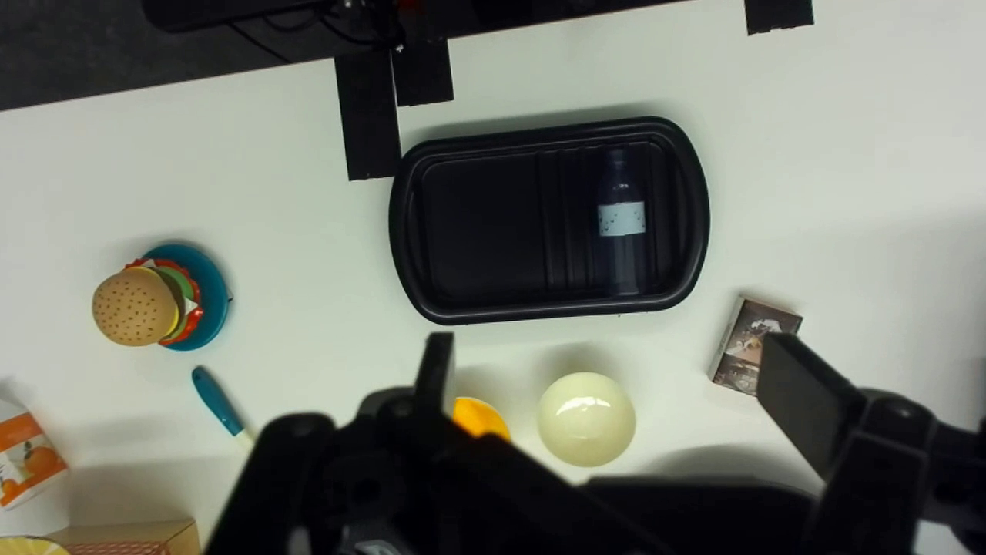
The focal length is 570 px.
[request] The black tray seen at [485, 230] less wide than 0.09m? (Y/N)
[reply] N
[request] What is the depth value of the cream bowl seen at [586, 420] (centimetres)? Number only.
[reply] 48.4
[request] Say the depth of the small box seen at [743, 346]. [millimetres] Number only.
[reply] 464
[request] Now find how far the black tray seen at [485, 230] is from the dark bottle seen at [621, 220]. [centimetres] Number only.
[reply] 11.9
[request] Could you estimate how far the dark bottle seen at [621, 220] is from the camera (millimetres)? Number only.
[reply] 441
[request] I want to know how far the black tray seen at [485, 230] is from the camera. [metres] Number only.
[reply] 0.493
